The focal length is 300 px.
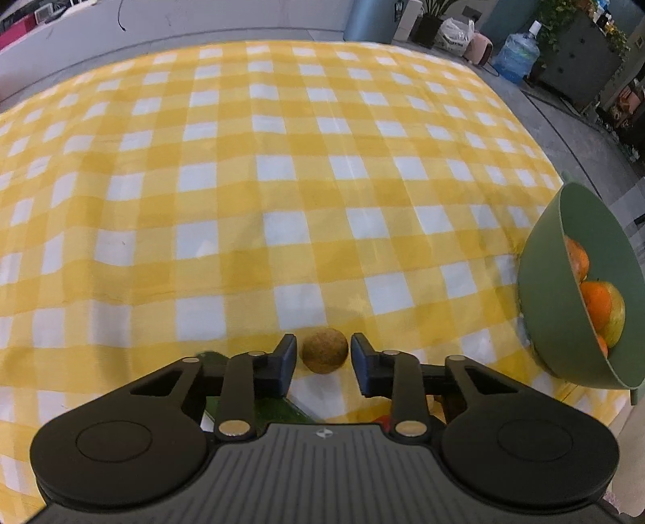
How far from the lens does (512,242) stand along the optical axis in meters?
0.248

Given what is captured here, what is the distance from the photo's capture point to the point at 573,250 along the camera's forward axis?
18.8 centimetres

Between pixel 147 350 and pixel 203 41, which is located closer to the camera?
pixel 147 350

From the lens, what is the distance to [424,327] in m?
0.195

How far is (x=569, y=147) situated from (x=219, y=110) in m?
2.150

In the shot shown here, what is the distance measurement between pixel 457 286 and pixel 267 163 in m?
0.174

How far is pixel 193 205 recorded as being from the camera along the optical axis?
0.645 ft

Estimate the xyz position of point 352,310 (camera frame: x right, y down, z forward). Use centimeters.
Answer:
(1.8, 2.5, 18.9)

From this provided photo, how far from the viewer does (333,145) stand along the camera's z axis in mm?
248

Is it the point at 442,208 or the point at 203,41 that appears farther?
the point at 203,41

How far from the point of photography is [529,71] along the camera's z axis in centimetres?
144.5

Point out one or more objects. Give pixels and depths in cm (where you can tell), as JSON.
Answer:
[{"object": "dark cabinet", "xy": [581, 53]}, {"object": "blue water bottle", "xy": [515, 55]}, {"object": "grey bin", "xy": [369, 20], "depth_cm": 101.3}]

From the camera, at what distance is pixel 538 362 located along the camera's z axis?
201 mm

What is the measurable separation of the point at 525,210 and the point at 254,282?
0.957 feet

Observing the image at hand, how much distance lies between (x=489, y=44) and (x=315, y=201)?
2051mm

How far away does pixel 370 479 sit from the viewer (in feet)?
0.151

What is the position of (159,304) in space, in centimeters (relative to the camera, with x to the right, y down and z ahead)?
(-10.0, 2.1, 16.4)

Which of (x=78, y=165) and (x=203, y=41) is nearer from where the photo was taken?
(x=78, y=165)
